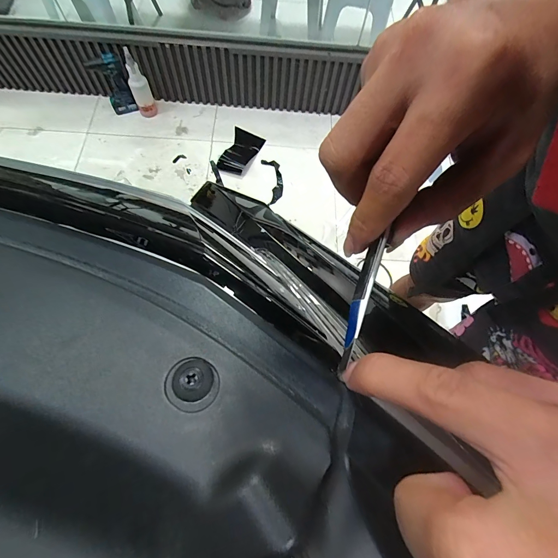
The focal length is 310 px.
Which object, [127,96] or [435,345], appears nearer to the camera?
[435,345]

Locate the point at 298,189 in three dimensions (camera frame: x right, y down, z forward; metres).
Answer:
(0.094, -0.424, 1.473)

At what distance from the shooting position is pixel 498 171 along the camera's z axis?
142 millimetres

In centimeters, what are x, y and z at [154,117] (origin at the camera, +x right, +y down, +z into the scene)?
(-62.4, -81.1, 156.9)

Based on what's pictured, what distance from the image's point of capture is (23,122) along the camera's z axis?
1.48m

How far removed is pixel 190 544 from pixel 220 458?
0.03 m

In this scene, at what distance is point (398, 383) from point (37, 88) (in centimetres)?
221.3

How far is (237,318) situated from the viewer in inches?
6.17

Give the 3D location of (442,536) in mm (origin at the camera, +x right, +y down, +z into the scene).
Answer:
(40, 63, 76)

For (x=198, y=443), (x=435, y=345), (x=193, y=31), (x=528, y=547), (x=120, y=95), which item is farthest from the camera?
(x=120, y=95)

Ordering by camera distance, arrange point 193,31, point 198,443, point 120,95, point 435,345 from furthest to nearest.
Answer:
1. point 120,95
2. point 193,31
3. point 435,345
4. point 198,443

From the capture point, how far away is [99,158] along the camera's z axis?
56.11 inches

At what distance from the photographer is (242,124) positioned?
1585 mm

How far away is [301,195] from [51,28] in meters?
1.25

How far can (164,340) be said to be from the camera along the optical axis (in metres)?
0.14

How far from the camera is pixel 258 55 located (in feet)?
4.51

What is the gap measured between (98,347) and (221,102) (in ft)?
5.70

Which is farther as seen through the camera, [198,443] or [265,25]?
[265,25]

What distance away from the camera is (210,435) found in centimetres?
12.2

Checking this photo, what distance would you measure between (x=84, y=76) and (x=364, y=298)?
1.98m

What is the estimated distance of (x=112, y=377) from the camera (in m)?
0.13

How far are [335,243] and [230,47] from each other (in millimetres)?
984
